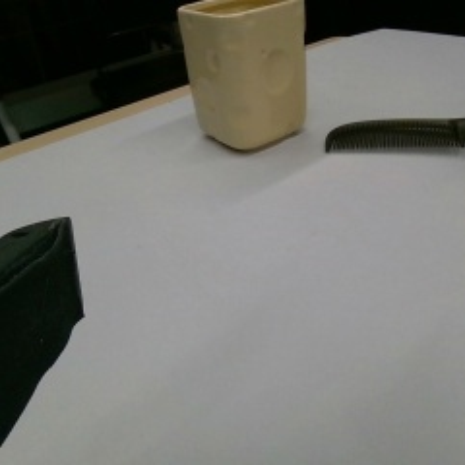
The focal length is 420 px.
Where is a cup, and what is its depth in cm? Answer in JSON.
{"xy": [243, 33], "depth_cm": 30.2}
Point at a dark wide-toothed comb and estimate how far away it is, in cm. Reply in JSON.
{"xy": [380, 134], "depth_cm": 34.6}
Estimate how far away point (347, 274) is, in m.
0.24
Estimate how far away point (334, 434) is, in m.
0.16
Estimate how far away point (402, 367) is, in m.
0.18
